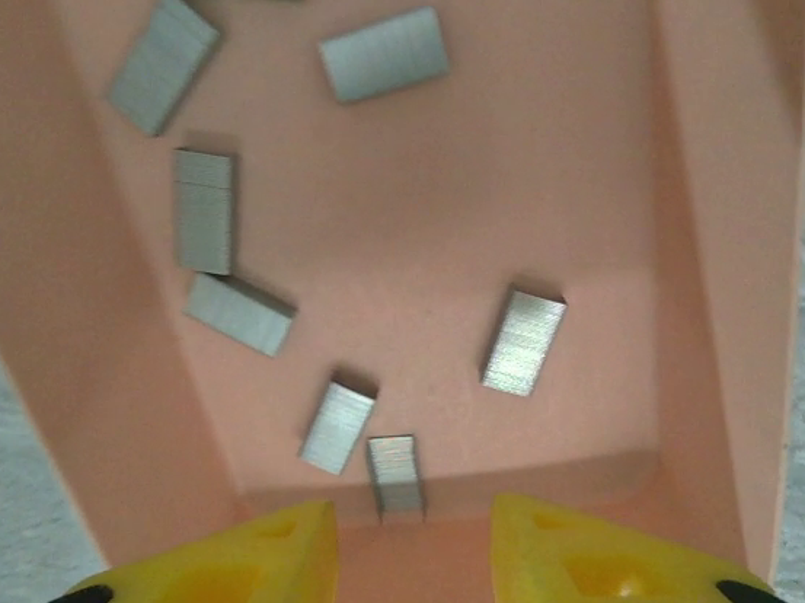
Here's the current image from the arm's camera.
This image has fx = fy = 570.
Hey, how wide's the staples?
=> 1.2 cm
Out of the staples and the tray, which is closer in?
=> the tray
